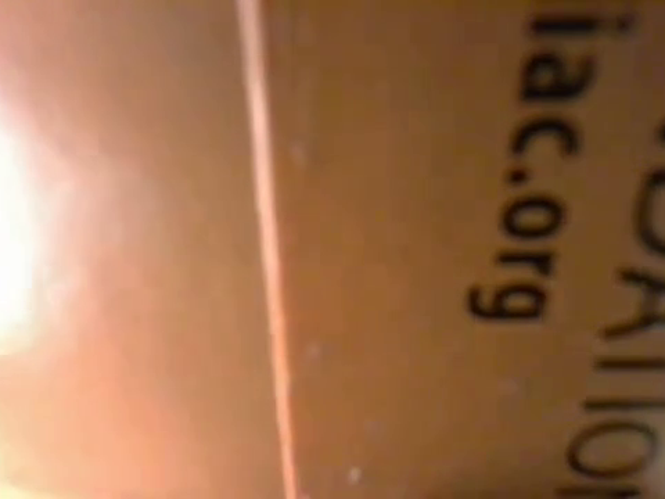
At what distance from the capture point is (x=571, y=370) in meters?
0.030

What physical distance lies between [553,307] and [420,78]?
0.054 feet

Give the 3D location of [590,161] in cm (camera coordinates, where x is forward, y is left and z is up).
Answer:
(2.5, -1.5, 0.5)

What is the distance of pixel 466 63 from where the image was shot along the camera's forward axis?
0.080ft

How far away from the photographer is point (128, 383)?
1.28 inches

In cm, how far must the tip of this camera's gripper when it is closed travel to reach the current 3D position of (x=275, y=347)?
8.0

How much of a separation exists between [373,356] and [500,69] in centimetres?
1.9

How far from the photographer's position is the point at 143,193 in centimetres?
2.8

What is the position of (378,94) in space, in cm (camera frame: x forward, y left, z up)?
(2.5, -0.3, 0.9)

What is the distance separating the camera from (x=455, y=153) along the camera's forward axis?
0.026 metres

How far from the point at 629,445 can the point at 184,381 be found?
0.033 m

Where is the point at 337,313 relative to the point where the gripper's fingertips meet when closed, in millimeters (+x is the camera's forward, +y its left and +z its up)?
(-79, 12, 15)

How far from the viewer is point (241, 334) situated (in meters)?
0.031

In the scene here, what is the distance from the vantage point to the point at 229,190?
0.028 meters

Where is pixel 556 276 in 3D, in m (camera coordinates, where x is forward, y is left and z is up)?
(0.028, -0.014, -0.002)

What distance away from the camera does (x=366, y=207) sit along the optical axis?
27 millimetres

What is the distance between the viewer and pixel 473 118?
2.5 centimetres
